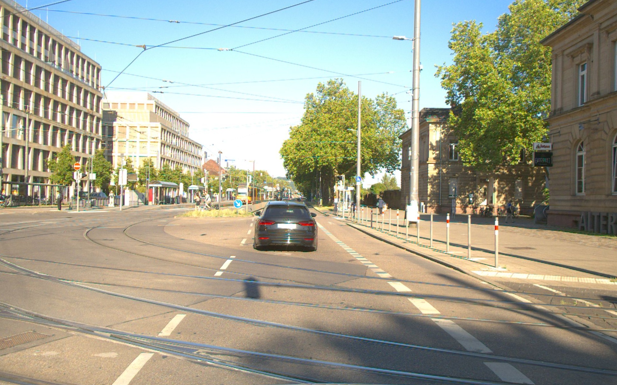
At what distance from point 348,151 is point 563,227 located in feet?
149

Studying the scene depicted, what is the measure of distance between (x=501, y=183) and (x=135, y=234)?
45884 mm

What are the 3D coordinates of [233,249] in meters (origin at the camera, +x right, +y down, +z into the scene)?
(-2.19, 1.59, 15.30)

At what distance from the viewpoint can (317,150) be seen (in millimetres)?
70637

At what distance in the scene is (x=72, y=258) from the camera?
12.4 m

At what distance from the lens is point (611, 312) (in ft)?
23.8

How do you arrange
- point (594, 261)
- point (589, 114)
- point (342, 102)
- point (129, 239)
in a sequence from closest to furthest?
point (594, 261), point (129, 239), point (589, 114), point (342, 102)

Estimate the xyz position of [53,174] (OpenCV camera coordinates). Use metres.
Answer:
(-38.24, -2.54, 78.87)

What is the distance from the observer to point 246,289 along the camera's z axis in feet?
28.0

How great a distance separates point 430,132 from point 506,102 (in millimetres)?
9219

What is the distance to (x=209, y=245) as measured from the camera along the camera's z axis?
53.6 ft

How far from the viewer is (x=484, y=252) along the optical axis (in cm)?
1493

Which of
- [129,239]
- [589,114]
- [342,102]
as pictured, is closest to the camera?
[129,239]

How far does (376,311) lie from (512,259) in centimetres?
741

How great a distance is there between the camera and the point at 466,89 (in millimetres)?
54778

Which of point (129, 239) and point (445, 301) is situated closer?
point (445, 301)

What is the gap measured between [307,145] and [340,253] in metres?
61.8

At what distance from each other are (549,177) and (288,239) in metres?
21.4

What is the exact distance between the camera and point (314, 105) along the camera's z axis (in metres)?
78.7

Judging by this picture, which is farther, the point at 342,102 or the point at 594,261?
the point at 342,102

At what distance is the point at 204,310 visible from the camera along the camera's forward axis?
23.5ft

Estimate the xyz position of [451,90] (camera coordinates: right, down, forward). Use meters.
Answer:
(15.13, -10.29, 55.12)

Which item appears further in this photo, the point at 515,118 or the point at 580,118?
the point at 515,118
